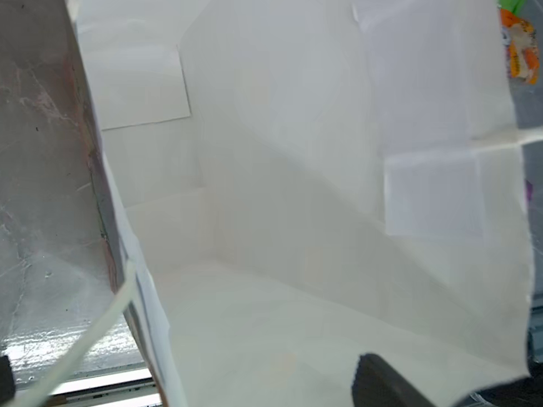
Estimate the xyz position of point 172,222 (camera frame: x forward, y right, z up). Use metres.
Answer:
(0.360, -0.100, -0.018)

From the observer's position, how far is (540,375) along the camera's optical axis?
19.49 inches

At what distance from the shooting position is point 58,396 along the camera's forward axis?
316 millimetres

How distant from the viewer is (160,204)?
1.159 feet

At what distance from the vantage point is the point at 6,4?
0.275 m

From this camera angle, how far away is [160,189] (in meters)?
0.354

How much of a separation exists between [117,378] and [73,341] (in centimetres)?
5.5

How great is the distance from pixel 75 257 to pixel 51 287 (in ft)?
0.104

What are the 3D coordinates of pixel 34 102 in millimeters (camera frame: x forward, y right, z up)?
(290, -210, 84)

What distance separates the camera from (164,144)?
354mm

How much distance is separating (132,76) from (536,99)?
618 mm

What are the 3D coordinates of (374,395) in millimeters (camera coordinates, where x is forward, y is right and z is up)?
(99, 22, -41)

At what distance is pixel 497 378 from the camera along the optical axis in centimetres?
16.6

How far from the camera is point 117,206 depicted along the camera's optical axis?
11.1cm

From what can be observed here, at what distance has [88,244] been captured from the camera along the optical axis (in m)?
0.319

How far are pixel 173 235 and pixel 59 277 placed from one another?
0.111 metres
